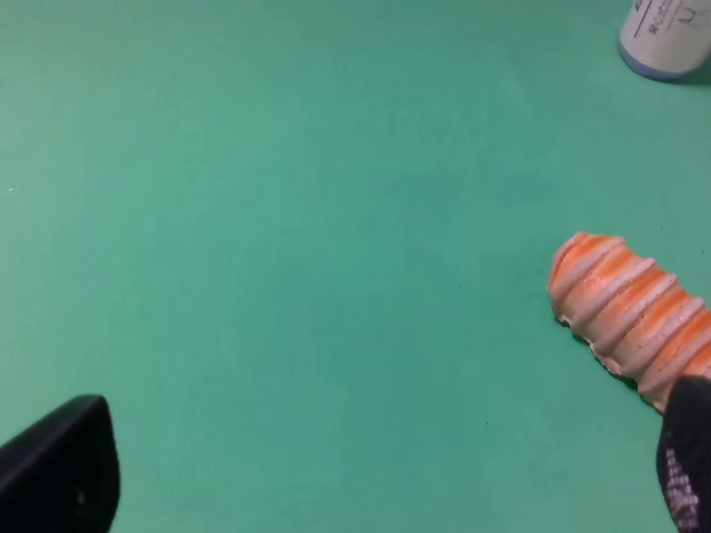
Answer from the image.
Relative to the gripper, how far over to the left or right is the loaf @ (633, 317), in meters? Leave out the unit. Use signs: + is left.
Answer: -0.141
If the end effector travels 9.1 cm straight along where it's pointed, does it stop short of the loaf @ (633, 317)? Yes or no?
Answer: Yes
